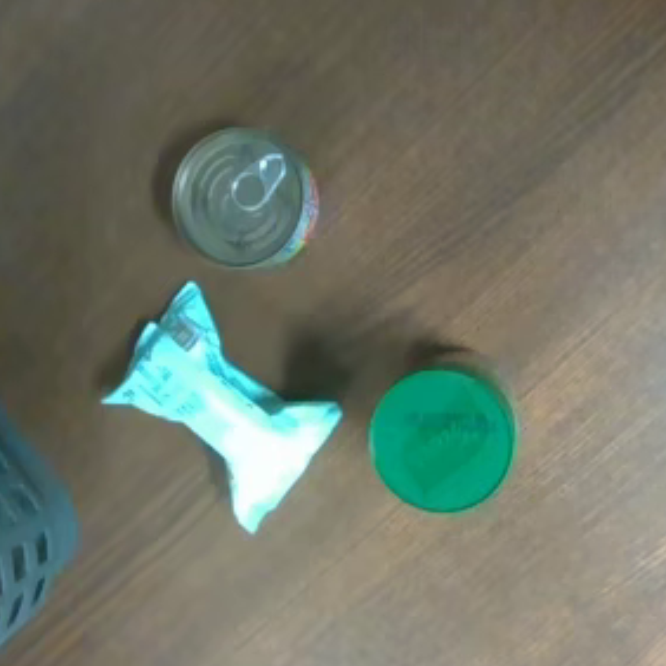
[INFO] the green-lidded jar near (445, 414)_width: 6 cm.
